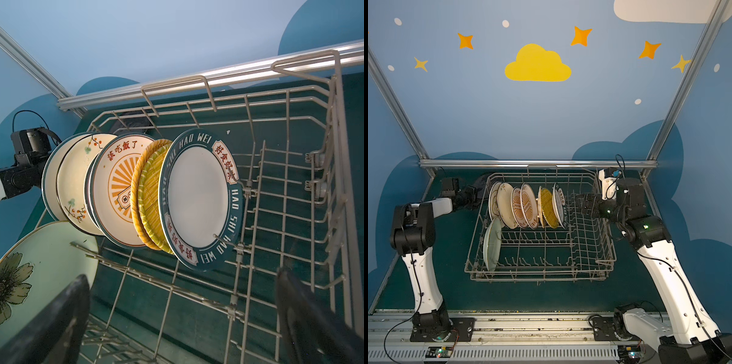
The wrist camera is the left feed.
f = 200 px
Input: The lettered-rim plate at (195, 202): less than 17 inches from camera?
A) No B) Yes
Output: B
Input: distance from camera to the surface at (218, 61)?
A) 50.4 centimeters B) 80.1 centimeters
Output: A
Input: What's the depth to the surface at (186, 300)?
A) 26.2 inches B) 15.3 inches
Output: B
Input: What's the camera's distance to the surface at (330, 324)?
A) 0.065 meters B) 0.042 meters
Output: A
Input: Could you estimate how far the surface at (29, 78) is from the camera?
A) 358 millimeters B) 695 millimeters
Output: B
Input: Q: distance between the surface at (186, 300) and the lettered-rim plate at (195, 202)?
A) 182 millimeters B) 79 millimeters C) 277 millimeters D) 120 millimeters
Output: A
